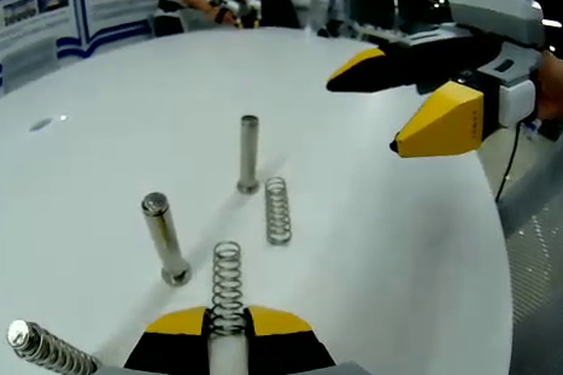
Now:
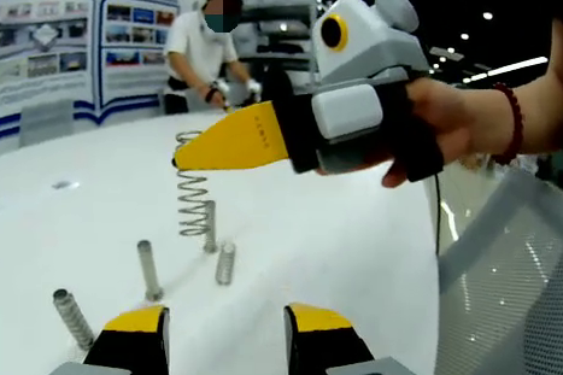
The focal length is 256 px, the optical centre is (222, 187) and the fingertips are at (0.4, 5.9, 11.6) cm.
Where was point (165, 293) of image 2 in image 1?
[193, 268]
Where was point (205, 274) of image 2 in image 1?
[246, 225]
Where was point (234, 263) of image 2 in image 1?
[288, 211]
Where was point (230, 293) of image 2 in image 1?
[292, 258]
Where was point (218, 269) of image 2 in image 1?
[268, 222]
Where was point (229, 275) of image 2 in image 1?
[283, 229]
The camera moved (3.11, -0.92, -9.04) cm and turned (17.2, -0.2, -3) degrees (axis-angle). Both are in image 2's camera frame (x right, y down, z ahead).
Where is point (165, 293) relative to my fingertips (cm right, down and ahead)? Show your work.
Same point in image 1: (193, 268)
Lens distortion: too large to triangulate
Depth by eye ≈ 21.4 cm
Right of the camera ≈ -5.1 cm
Down from the camera ≈ 9.6 cm
From the fingertips = (right, down, depth) - fingertips = (-5.1, 9.6, 21.4) - (0.4, 5.9, 11.6) = (-5.5, 3.7, 9.8) cm
Is that point where the fingertips would close? no
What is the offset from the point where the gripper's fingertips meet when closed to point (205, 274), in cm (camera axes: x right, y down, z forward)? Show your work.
Same point in image 1: (246, 225)
Lens distortion: small
Corrected for the turn = (246, 225) rotated by (-17.2, 0.2, 3) degrees = (245, 311)
Shift in x = 245 - 205 = 40 px
Pixels from centre = 245 - 222 = 23 px
Depth = (focal length * move right - pixels from centre * move ahead) / shift = (256 * 3.11 - 23 * (-9.04)) / 40 = (796.16 - (-207.92)) / 40 = 1004.08 / 40 = 25.1 cm
Right of the camera ≈ -1.7 cm
Down from the camera ≈ 8.9 cm
From the fingertips = (right, down, depth) - fingertips = (-1.7, 8.9, 25.1) - (0.4, 5.9, 11.6) = (-2.1, 3.0, 13.5) cm
Is that point where the fingertips would close? no
